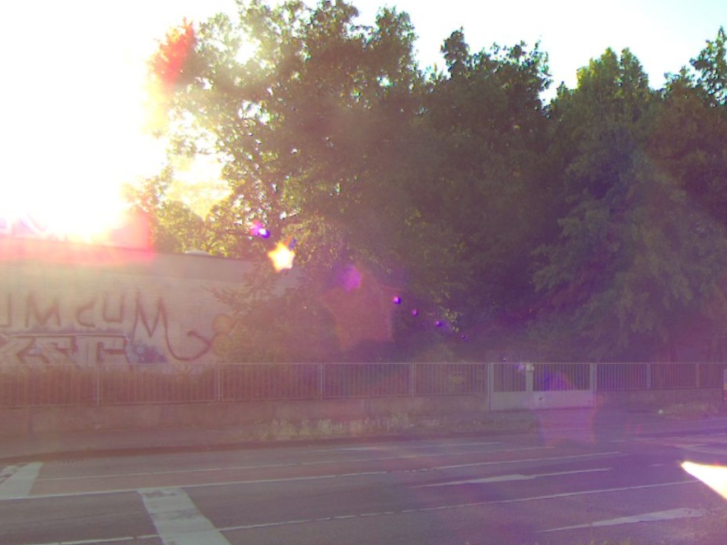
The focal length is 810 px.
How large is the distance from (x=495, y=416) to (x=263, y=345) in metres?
5.92

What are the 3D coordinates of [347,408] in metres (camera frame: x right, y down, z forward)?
(-0.36, 3.19, 19.82)

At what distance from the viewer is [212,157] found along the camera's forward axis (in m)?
46.2

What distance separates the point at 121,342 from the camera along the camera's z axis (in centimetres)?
2914

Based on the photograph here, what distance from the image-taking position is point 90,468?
1196cm

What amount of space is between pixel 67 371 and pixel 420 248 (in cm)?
967

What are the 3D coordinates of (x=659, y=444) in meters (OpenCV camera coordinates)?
(4.81, 2.70, 12.57)

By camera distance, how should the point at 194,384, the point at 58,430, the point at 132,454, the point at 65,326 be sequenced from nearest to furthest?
the point at 132,454 < the point at 58,430 < the point at 194,384 < the point at 65,326

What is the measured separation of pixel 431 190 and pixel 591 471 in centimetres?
3123

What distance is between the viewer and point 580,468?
34.3ft

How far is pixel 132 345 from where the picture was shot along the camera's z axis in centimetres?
2938

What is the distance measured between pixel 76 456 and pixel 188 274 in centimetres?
1707

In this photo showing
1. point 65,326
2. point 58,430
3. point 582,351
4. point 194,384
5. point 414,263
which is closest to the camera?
point 58,430

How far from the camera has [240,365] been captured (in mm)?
19608

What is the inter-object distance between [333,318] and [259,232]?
31713 mm

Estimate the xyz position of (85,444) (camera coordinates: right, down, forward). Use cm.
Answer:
(-476, 291, 1474)

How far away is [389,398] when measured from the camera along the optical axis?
20.4 metres

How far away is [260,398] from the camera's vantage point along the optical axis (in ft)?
62.1

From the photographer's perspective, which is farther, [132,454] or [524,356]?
[524,356]

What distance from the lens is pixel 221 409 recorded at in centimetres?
1848

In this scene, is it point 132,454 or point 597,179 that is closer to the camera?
point 132,454

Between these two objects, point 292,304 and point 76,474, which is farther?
point 292,304

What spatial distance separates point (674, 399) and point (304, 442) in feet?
37.3
